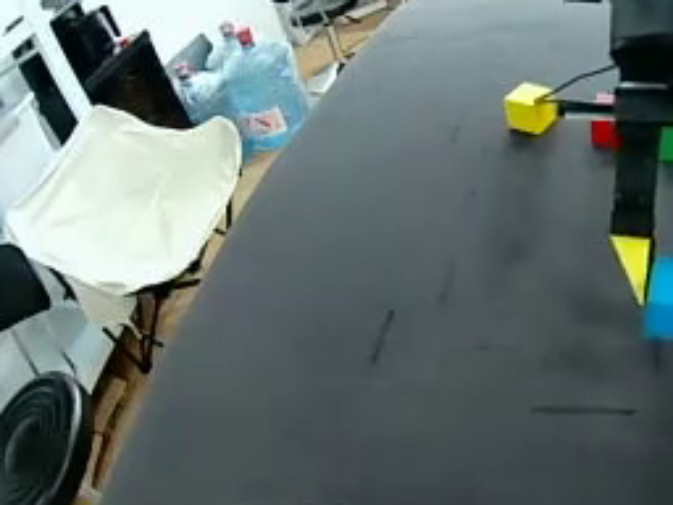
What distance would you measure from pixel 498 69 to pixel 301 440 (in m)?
0.41

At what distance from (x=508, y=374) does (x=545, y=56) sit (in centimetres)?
38.0

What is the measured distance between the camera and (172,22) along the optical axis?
230.2 centimetres

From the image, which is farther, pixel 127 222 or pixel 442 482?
pixel 127 222

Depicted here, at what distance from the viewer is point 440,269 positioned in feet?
1.18

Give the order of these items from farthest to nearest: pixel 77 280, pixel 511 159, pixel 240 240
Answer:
pixel 77 280 → pixel 240 240 → pixel 511 159

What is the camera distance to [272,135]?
217.1 centimetres

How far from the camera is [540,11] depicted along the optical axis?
2.024ft

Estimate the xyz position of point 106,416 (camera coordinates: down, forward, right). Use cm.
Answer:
(43.1, 148.8, -71.1)

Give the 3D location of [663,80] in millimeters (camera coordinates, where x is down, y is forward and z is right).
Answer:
(-85, 215, 143)

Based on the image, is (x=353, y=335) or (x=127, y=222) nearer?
(x=353, y=335)

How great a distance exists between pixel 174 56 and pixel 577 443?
2357mm

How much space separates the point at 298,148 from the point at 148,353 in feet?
3.85

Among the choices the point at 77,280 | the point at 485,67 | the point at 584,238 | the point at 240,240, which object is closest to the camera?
the point at 584,238

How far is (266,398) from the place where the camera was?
1.131ft

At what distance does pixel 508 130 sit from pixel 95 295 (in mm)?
1087

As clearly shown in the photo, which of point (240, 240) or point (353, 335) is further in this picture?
point (240, 240)

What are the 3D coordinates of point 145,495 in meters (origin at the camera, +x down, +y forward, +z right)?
(0.149, 0.332, -0.139)

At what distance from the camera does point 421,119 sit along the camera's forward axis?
19.90 inches

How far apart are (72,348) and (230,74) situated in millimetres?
1109

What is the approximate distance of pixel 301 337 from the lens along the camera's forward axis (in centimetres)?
36.8

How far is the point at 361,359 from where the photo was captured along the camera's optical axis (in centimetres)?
33.5

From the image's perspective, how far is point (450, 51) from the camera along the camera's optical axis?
0.60m
